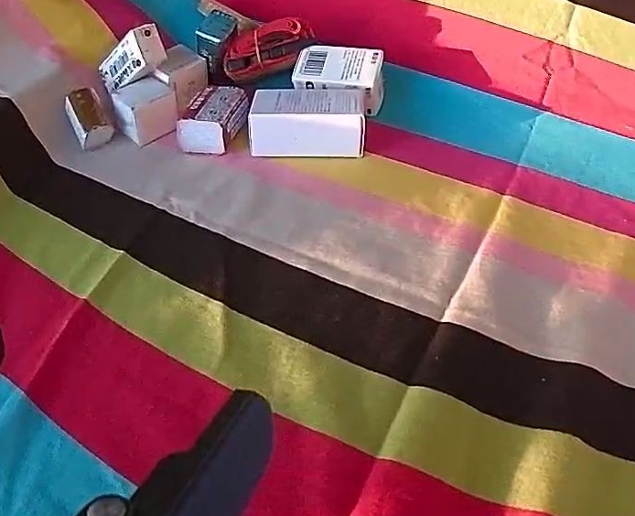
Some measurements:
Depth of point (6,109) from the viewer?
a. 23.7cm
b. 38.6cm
b.
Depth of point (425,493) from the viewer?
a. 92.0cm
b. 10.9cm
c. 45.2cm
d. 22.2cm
d.
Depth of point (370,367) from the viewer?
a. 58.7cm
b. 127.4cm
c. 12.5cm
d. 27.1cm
d.
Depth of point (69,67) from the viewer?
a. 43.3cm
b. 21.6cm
a.
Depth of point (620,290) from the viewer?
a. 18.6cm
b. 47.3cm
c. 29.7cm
c.
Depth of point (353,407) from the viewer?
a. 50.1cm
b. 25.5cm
b.
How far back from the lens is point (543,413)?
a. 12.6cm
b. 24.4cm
b.
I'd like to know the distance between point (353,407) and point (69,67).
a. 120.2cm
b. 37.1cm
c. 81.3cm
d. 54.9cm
b.
